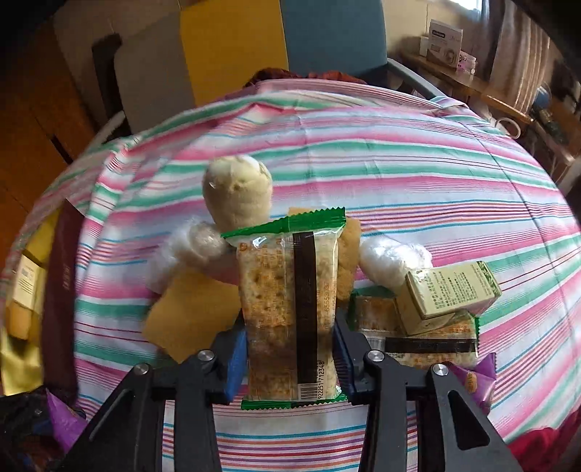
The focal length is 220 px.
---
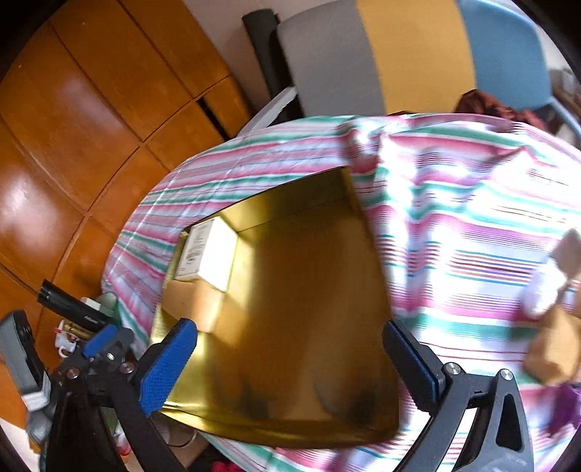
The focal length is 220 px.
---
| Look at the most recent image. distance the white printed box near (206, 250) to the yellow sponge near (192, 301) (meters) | 0.070 |
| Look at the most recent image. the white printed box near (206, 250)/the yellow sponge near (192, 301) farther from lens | white printed box |
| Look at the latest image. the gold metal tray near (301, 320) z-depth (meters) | 0.223 |
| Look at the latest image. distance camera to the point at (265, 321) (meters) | 0.239 |
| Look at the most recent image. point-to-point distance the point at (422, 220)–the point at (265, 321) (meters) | 0.211 |
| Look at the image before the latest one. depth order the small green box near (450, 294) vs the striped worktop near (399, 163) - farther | striped worktop |
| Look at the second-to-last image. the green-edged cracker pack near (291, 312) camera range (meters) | 0.097 |
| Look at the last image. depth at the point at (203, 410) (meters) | 0.203 |
